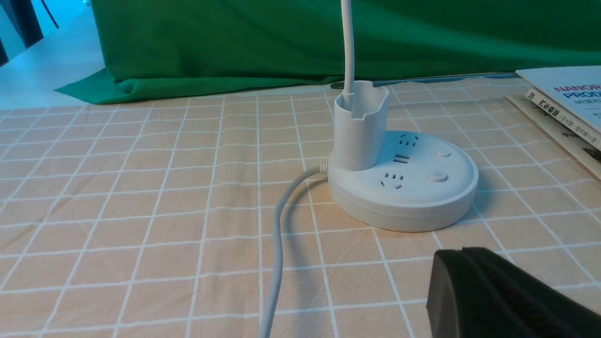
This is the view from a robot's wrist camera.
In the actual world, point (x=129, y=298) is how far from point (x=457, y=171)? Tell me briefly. Straight line: 28.3 cm.
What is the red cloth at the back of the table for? The cloth at the back is green, not red, and the photo doesn't show what it is for.
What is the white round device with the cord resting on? It is resting on a tabletop with a grid of pale lines.
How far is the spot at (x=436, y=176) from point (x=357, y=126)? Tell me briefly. About 8.1 cm, straight-line.
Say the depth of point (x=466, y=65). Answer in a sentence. That's 63.0 cm.
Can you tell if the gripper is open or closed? No, too little of it shows
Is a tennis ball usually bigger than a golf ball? Yes, a tennis ball is bigger than a golf ball.
